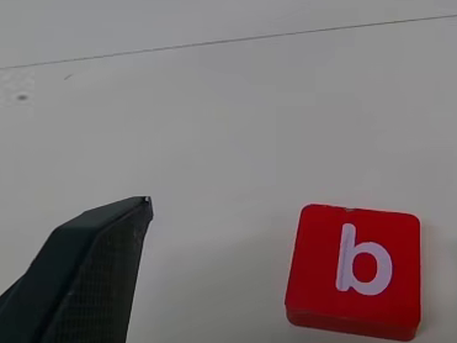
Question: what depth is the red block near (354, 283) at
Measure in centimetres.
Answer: 12.1 centimetres

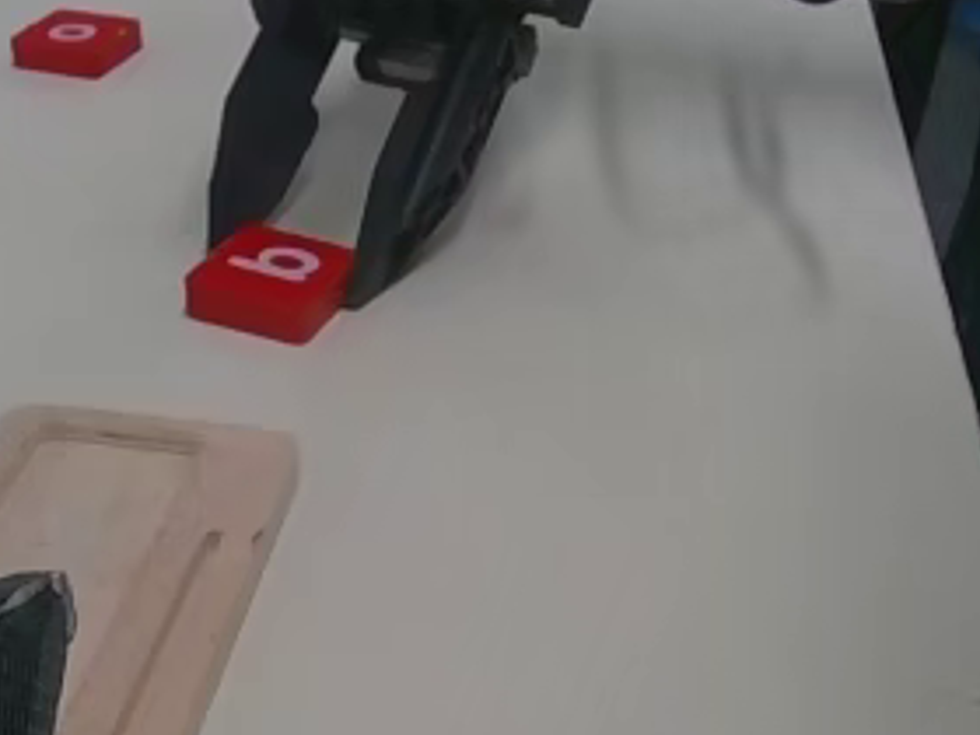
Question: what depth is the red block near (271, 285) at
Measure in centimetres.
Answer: 30.1 centimetres

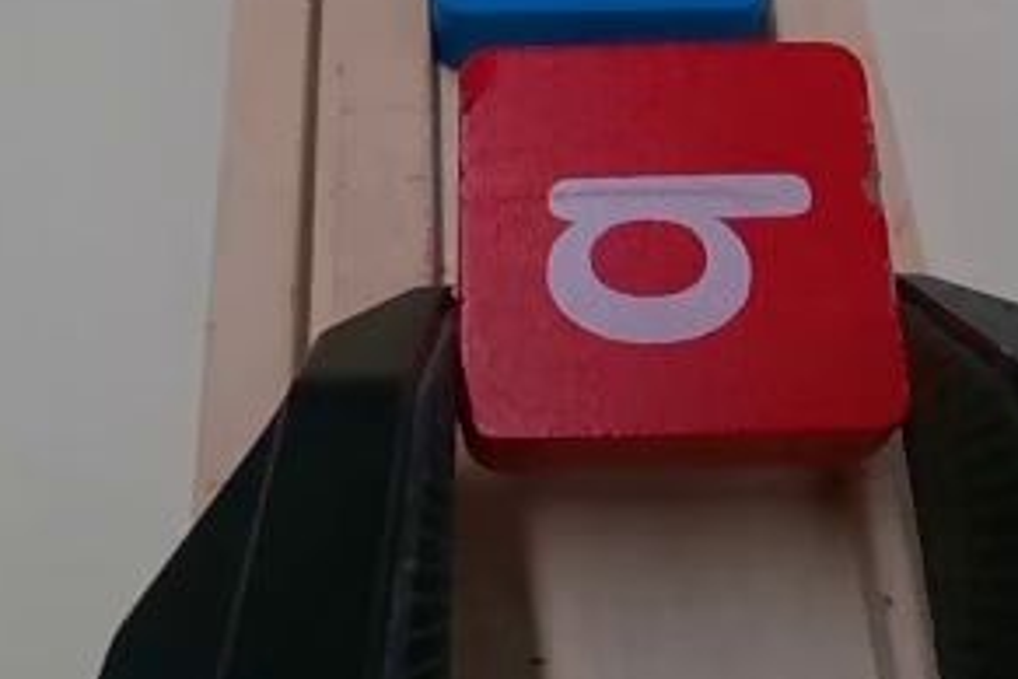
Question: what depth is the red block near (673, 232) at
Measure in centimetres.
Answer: 9.9 centimetres

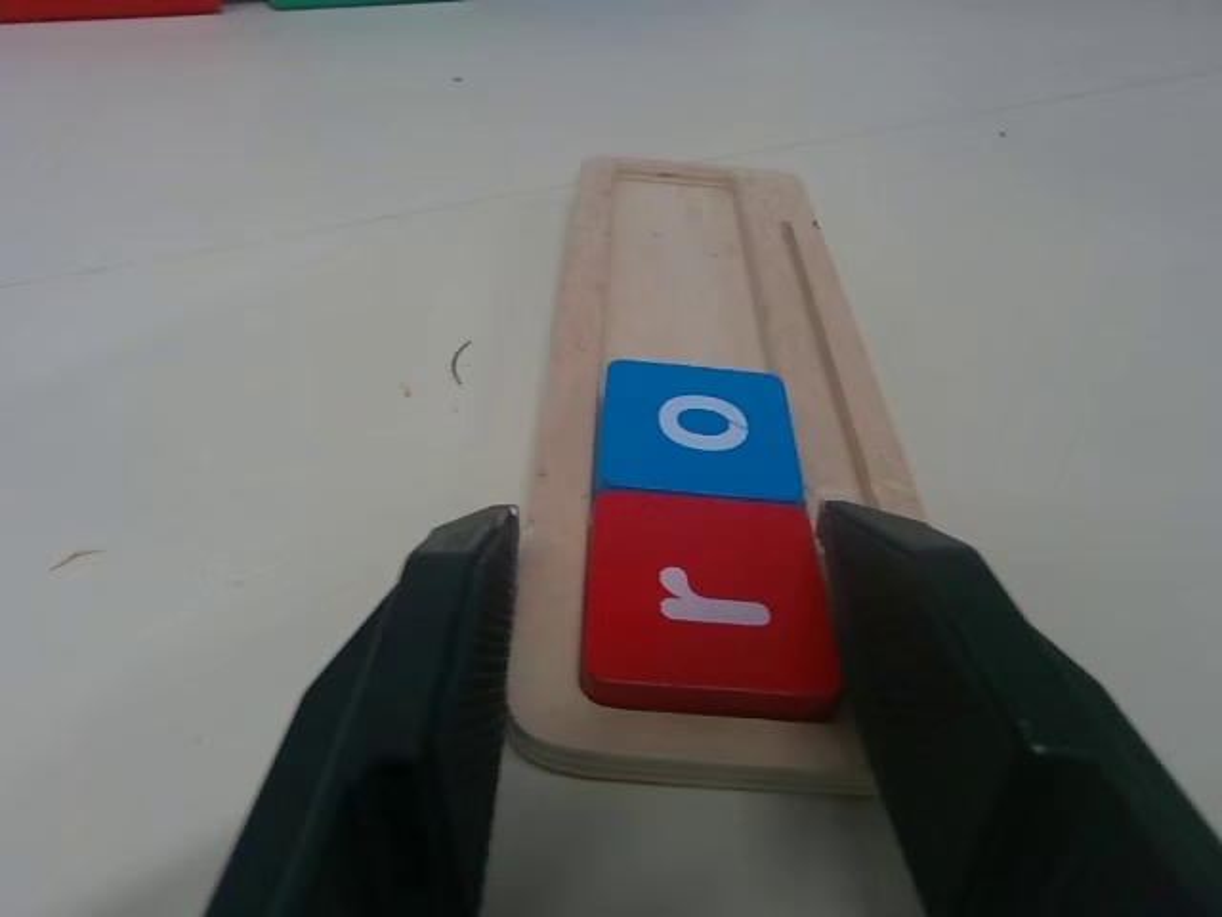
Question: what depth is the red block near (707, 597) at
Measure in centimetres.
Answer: 9.9 centimetres

